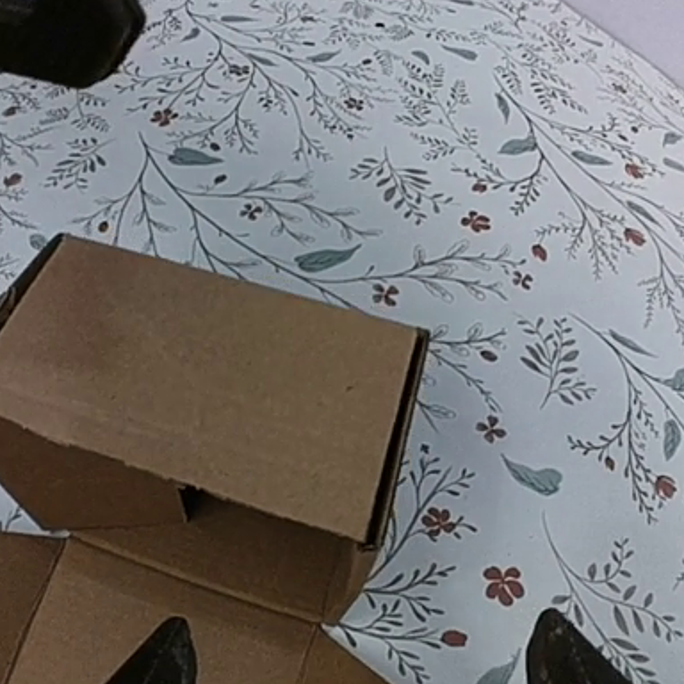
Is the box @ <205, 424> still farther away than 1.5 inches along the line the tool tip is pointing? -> yes
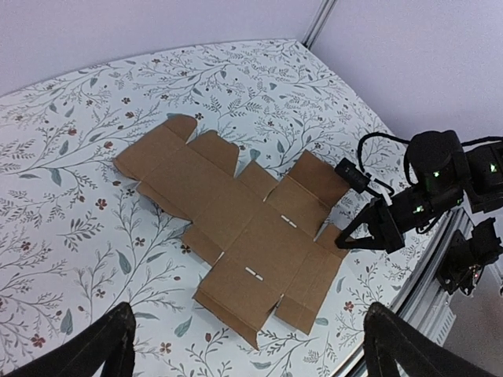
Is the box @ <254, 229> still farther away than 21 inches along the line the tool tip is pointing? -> no
